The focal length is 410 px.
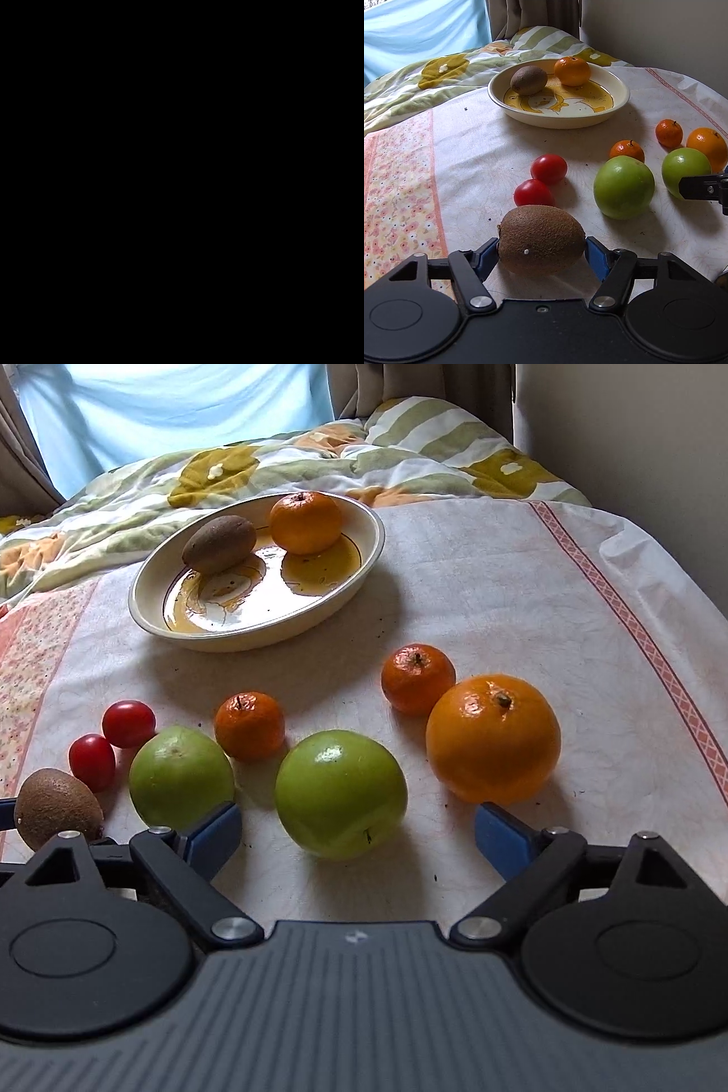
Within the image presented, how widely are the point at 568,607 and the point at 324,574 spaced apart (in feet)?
0.59

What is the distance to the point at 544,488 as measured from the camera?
2.088 ft

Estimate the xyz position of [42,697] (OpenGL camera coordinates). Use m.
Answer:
(-0.258, 0.021, -0.262)

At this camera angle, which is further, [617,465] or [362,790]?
[617,465]

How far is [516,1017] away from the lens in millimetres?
40

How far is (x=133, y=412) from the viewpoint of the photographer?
1001mm

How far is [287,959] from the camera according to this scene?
51 millimetres

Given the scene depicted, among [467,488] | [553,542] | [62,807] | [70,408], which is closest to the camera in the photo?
[62,807]

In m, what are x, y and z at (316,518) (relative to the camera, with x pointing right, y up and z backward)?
(-0.035, 0.155, -0.281)

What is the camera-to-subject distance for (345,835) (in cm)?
11.5

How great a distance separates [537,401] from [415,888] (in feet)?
4.47

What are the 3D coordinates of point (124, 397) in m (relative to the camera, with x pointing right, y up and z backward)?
(-0.848, 1.162, -0.941)

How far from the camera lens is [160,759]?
0.17 metres

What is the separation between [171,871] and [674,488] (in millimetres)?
974

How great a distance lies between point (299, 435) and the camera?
40.46 inches

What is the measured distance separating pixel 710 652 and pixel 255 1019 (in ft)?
0.94

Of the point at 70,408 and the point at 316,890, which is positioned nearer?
the point at 316,890

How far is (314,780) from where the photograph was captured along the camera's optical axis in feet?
0.39

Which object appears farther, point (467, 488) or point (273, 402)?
point (273, 402)

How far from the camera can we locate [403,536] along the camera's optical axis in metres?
0.33

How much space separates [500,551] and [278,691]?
21.2 centimetres

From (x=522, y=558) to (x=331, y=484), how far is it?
583 millimetres

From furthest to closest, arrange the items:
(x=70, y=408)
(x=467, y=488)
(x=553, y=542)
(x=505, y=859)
(x=70, y=408)
(x=467, y=488)
(x=553, y=542)
(x=505, y=859)
